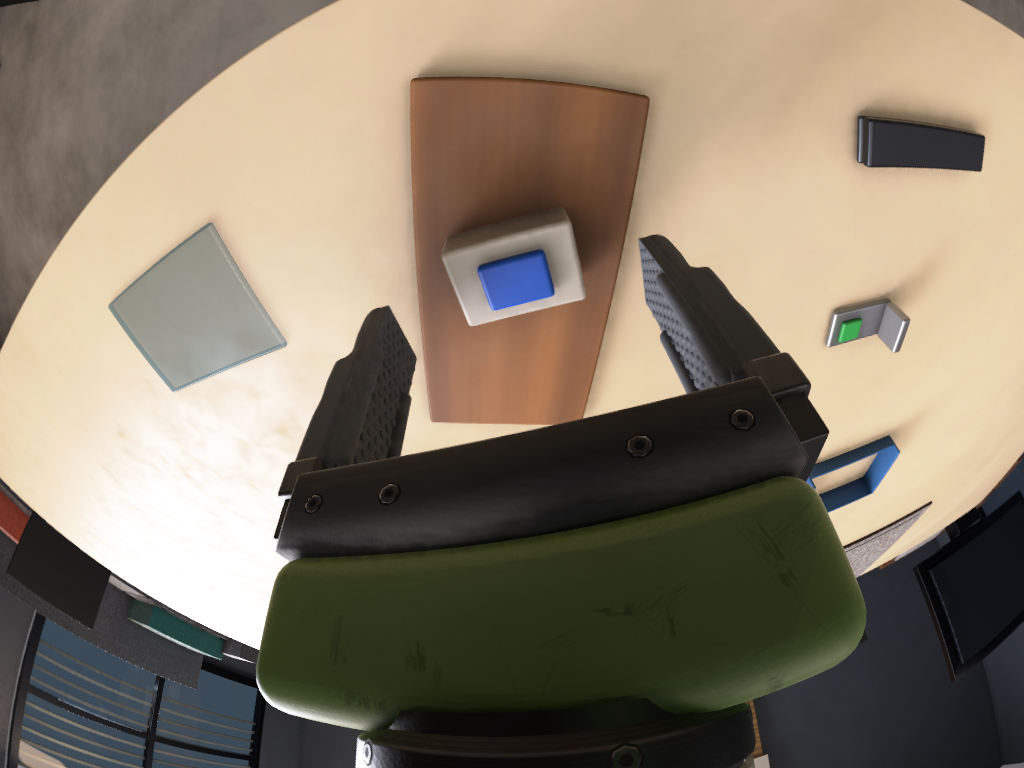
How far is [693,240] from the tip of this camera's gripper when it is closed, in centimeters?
9.1

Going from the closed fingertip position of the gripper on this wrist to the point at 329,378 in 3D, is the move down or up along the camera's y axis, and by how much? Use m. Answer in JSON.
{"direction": "down", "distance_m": 0.030}

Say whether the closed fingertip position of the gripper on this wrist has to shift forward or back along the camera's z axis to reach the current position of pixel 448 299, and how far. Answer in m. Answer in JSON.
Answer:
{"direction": "forward", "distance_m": 0.030}

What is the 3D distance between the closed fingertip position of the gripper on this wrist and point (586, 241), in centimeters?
4.3

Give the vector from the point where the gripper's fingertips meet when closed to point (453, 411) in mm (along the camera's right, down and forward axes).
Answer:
(-36, 47, 78)

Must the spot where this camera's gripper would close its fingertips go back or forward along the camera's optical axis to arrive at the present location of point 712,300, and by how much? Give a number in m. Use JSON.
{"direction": "back", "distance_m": 0.054}

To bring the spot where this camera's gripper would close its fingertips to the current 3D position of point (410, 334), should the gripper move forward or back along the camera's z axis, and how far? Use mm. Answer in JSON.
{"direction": "forward", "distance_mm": 50}

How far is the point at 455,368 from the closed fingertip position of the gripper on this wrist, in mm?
69

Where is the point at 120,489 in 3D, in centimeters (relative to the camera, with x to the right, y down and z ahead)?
(-47.8, 12.9, 32.0)

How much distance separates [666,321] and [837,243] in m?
0.146

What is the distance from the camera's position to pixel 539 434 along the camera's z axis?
0.225ft

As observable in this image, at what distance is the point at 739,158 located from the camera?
140mm

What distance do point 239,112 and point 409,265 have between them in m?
0.108

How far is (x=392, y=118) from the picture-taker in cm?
13.0

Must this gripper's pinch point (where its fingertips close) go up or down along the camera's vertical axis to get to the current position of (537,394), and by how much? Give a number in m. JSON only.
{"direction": "down", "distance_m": 0.037}

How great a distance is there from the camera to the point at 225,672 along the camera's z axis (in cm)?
211.6

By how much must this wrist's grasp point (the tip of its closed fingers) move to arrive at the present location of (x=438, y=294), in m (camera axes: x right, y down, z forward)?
(-0.036, -0.009, 0.028)

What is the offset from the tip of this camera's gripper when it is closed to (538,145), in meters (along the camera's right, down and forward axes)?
(0.007, -0.058, -0.015)

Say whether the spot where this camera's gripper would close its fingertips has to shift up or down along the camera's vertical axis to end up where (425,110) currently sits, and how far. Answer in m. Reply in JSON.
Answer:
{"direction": "up", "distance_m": 0.069}

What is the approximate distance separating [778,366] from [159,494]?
0.523 m
